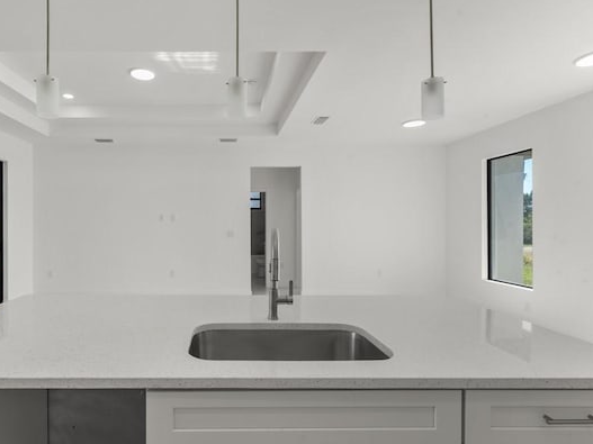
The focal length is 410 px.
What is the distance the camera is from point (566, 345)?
4.21 feet

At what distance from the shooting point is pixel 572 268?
3.74m

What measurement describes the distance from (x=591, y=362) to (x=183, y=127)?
15.3ft

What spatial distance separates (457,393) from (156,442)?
72 cm

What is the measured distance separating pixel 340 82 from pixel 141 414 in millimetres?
2597

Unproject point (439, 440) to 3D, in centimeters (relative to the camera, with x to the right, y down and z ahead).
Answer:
(34, 52, 102)

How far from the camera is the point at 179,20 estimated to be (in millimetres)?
2043

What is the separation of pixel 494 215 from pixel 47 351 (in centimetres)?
501

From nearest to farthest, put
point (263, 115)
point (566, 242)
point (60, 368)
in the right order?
point (60, 368) < point (566, 242) < point (263, 115)

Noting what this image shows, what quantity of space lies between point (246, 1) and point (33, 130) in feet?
12.8

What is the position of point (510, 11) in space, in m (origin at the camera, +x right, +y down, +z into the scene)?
(1.06, -1.04, 2.10)

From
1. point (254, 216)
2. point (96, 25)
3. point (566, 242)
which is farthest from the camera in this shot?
point (254, 216)

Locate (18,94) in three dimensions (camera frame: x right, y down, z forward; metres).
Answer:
(-2.60, -1.19, 3.72)

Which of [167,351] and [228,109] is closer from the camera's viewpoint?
[167,351]

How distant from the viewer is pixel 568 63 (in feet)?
9.30

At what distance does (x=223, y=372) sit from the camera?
986 mm

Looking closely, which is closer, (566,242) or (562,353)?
(562,353)

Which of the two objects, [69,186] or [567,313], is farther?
[69,186]

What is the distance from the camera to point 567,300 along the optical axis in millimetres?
3801

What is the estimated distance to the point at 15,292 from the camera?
507 cm

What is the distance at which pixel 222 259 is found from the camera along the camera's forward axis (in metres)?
5.88

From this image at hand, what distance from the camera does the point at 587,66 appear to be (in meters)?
2.90

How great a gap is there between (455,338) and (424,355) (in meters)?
0.23
